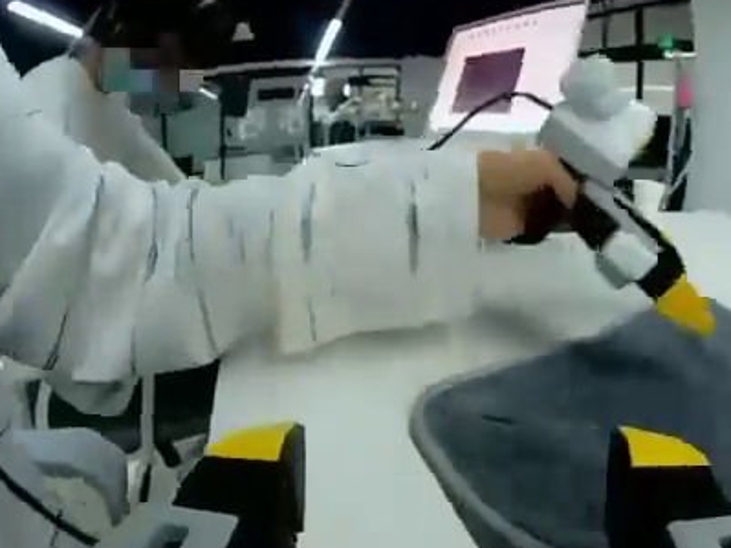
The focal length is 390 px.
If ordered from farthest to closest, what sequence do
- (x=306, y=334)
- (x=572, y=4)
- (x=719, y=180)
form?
(x=719, y=180) → (x=572, y=4) → (x=306, y=334)

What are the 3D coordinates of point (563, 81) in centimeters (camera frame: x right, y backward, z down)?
(12.6, -20.8, -12.8)

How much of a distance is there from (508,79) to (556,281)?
0.340 m

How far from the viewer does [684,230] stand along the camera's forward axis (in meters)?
0.567

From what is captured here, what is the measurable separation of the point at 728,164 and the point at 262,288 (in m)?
2.857

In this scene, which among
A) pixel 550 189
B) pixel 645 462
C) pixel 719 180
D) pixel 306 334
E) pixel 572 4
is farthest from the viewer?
pixel 719 180

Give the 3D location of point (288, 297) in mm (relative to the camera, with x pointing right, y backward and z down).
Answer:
(-53, -263, 17)

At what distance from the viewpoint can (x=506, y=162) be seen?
0.778 ft

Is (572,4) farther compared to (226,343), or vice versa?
(572,4)

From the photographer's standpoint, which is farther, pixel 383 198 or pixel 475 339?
pixel 475 339

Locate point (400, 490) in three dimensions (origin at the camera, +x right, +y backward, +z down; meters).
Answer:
(0.012, -0.170, 0.107)

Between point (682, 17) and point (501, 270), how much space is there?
3.814 meters

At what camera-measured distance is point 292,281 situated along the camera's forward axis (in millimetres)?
259

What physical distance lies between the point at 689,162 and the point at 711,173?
0.188 meters

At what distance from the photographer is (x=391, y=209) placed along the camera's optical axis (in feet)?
0.803

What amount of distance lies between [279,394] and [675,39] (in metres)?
4.065

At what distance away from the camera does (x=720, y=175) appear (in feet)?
5.558

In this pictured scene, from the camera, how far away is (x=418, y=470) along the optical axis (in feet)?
0.594

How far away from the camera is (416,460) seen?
187 millimetres

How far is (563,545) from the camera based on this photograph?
0.121 m

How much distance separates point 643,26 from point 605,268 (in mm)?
4124

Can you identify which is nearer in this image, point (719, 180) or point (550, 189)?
point (550, 189)

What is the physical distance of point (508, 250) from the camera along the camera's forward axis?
50.0 centimetres
